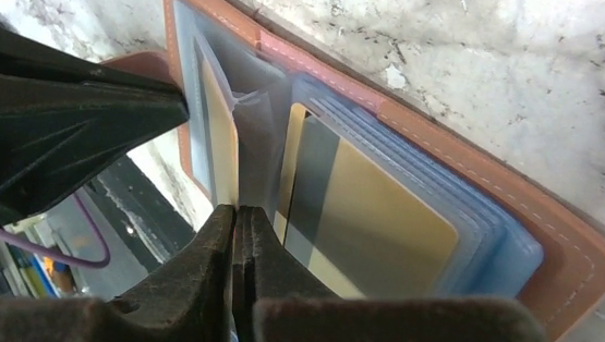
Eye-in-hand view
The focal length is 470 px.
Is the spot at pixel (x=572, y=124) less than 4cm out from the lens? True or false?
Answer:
false
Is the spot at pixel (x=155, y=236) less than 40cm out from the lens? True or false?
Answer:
true
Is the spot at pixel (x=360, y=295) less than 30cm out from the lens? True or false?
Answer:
true
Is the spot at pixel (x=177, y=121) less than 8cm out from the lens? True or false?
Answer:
false
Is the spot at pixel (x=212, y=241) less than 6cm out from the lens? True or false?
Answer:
false
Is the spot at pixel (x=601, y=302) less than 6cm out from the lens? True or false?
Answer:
false
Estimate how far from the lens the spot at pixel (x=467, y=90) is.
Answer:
10cm
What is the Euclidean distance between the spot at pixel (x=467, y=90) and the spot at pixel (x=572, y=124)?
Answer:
2cm
